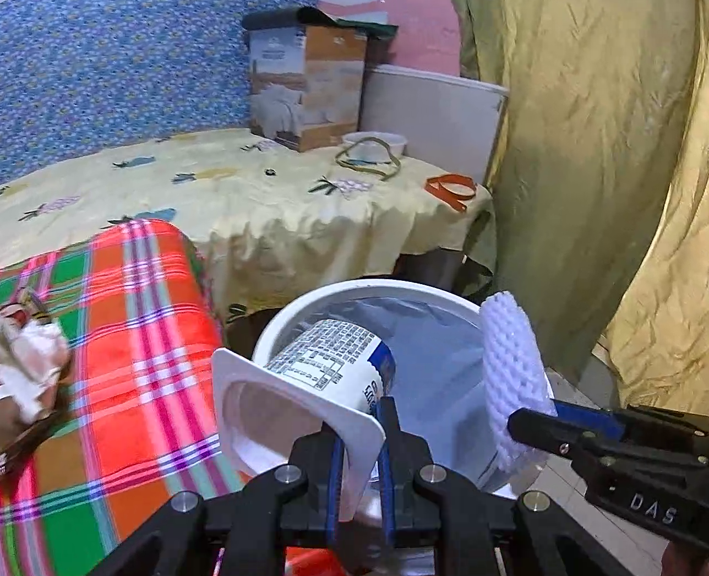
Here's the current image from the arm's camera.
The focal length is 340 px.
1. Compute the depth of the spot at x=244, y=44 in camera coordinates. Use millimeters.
1128 mm.
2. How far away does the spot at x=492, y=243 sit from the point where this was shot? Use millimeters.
1024 mm.
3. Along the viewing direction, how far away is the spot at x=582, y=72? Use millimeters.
613 mm.
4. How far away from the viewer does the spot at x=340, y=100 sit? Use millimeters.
1169 mm.
